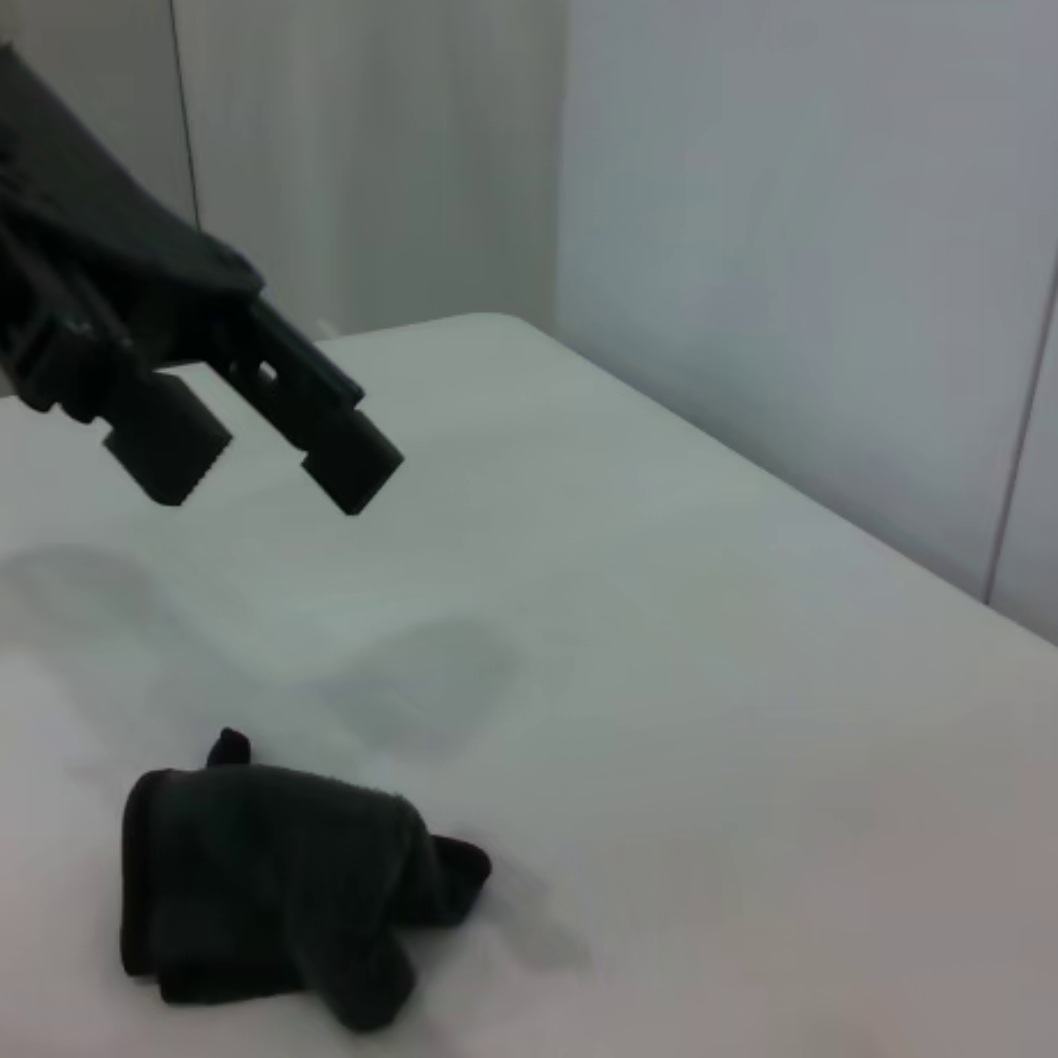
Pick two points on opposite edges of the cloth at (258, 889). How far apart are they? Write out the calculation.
Actual size ≈ 8.6 cm
Opposite edges: (124, 836), (398, 945)
Size in the image = √((398 - 124)² + (945 - 836)²) = 295 px
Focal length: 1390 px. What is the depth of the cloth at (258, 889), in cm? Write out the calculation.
Distance = focal length · actual size / size in the image = 1390 · 8.6 / 295 = 40.5 cm
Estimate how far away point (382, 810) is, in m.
0.399
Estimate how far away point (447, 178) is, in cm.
115.3
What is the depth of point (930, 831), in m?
0.460
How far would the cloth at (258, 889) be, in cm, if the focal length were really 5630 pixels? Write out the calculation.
Distance = focal length · actual size / size in the image = 5630 · 8.6 / 295 = 164.1 cm
